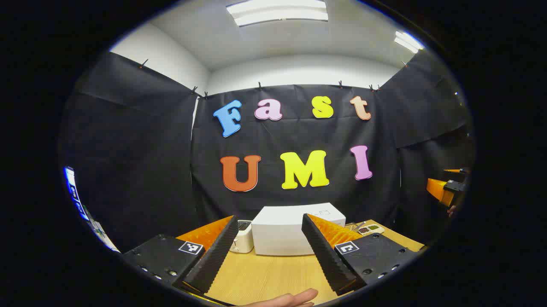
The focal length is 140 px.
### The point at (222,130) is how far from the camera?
~1.043 meters

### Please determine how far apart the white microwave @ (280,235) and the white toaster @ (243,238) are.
~0.171 meters

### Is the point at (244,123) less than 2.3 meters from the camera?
yes

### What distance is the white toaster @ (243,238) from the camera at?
~0.499 meters

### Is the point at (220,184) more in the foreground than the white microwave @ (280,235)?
no

